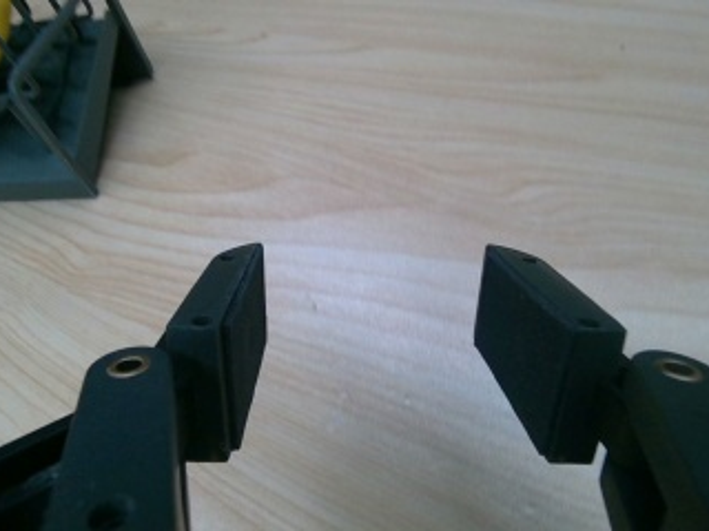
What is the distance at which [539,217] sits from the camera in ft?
0.597

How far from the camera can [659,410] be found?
6.3 centimetres

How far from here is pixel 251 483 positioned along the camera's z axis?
14.5cm

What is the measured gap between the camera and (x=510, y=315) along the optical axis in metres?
0.094

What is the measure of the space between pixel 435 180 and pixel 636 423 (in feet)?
0.469

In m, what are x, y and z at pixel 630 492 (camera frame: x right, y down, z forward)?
(0.038, 0.032, 0.068)

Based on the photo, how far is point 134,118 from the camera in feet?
0.828

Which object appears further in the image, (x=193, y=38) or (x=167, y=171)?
(x=193, y=38)

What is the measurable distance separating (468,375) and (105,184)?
18.8 centimetres

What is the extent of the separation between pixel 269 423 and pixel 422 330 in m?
0.059

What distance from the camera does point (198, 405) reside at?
75 millimetres

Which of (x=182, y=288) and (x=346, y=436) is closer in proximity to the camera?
(x=346, y=436)

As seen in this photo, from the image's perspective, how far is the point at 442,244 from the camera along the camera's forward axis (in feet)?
0.595

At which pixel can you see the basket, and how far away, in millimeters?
(32, 122), 187 millimeters

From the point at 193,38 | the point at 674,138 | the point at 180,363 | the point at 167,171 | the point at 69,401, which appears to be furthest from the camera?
the point at 193,38

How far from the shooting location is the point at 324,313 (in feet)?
0.566

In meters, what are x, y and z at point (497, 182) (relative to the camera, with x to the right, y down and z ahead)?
(0.057, -0.033, 0.194)

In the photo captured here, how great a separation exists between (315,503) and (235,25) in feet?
0.885
